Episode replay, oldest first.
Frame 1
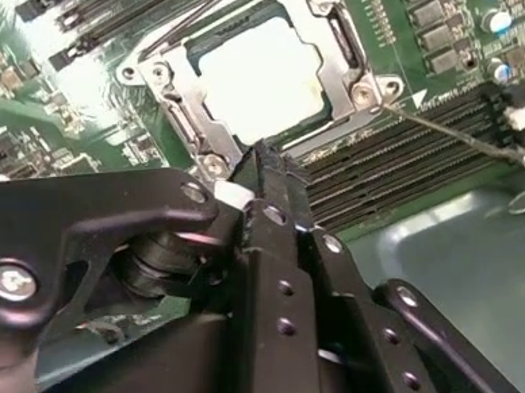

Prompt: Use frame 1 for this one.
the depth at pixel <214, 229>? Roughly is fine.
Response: Pixel <214, 229> sits about 115 mm away.

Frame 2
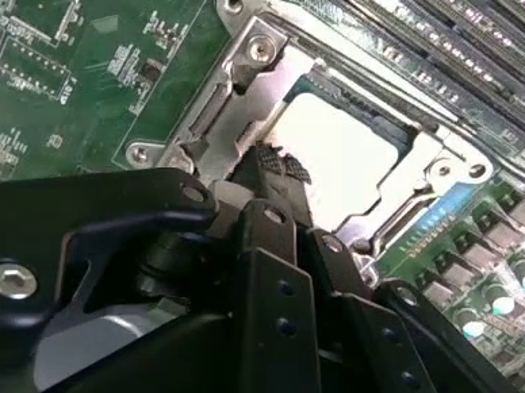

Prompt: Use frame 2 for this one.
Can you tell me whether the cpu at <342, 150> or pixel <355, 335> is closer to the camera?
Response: pixel <355, 335>

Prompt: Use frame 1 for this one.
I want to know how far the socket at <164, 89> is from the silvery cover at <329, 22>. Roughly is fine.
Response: Roughly 71 mm.

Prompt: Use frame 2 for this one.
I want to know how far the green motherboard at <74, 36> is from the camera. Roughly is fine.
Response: Approximately 154 mm.

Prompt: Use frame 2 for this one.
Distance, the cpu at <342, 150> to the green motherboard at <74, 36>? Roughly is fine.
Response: Just about 86 mm.

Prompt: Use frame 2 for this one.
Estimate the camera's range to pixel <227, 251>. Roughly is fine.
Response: Close to 114 mm.

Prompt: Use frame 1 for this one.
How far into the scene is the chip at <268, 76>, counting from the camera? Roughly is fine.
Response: About 216 mm from the camera.

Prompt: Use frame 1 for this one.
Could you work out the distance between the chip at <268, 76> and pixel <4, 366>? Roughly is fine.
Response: Estimated: 168 mm.

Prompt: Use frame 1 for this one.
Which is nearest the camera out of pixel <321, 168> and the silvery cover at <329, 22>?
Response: Should be the silvery cover at <329, 22>.

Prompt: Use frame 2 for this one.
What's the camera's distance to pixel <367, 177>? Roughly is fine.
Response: 171 mm from the camera.

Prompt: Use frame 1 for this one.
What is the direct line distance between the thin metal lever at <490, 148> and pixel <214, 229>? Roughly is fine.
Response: Somewhere around 167 mm.

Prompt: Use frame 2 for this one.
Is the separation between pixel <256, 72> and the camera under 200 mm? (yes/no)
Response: yes

